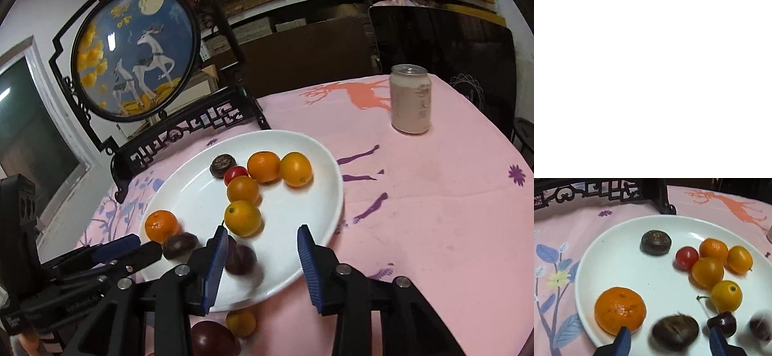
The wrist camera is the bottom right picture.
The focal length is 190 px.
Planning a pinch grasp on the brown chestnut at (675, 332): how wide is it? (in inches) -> 1.4 in
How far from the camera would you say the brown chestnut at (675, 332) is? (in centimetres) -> 15.4 cm
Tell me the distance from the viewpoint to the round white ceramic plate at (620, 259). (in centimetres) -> 23.0 cm
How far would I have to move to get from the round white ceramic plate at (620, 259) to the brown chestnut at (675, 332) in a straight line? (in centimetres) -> 12.3 cm
